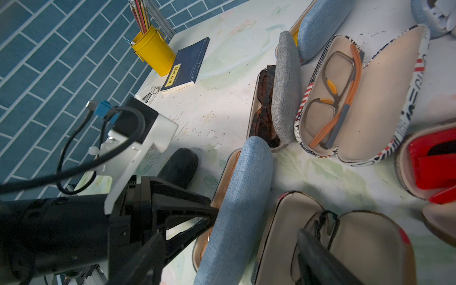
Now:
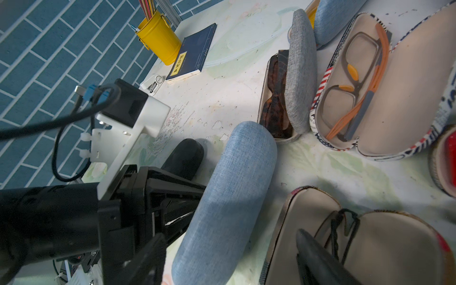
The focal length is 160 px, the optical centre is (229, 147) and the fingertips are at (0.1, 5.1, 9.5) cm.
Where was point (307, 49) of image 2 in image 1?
[291, 67]
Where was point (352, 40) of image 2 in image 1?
[330, 58]
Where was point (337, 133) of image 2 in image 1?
[319, 141]
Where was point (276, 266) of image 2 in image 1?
[265, 266]
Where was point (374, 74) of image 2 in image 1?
[350, 89]
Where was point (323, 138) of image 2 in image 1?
[307, 147]
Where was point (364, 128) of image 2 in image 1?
[342, 136]
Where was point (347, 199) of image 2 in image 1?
[329, 201]
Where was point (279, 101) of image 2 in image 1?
[267, 113]
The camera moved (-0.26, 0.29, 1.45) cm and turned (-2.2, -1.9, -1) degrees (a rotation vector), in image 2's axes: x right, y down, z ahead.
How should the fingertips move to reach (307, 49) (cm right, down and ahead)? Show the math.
Match in image 1: (291, 67)
Lens distortion: small
Without the rotation = (291, 67) rotated by (2.2, 1.9, 1) degrees = (300, 59)
Shift in y = 59 - 49 = 10 px
Pixels from centre = 59 - 147 = -88 px
Depth = (focal length · move down - pixels from centre · move ahead) / shift = (160 · 0.29 - (-88) · 1.45) / 10 = (46.4 - (-127.6)) / 10 = 174 / 10 = 17.4 cm
Right of the camera ≈ 8.5 cm
Down from the camera ≈ -10.0 cm
From the fingertips = (right, down, depth) - fingertips = (8.5, -10.0, 17.4) - (0.1, 5.1, 9.5) = (8.4, -15.1, 7.9) cm
If I closed now, would that point be between the fingertips? no
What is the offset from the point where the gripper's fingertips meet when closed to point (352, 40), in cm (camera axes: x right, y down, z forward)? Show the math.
Match in image 1: (330, 58)
Lens distortion: small, but non-square pixels can throw off triangulation
Depth ≈ 19.0 cm
Right of the camera ≈ 14.6 cm
Down from the camera ≈ -11.9 cm
From the fingertips = (right, down, depth) - fingertips = (14.6, -11.9, 19.0) - (0.1, 5.1, 9.5) = (14.5, -17.0, 9.5) cm
If I closed now, would that point be between the fingertips? no
